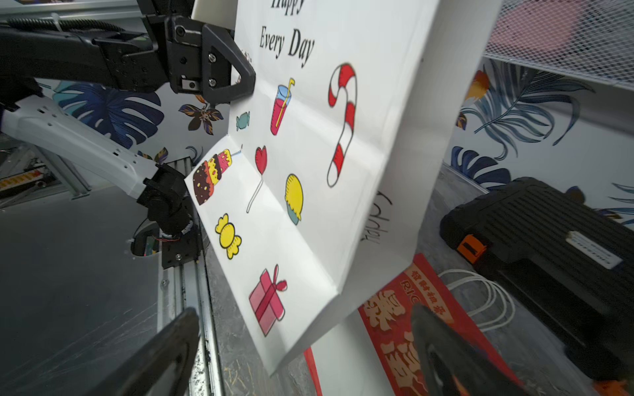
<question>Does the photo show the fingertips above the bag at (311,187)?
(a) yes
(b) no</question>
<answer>(b)</answer>
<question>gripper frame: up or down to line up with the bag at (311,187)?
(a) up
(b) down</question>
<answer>(a)</answer>
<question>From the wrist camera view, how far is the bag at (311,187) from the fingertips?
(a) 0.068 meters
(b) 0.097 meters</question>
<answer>(a)</answer>
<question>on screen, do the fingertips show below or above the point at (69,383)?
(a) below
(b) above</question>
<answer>(b)</answer>
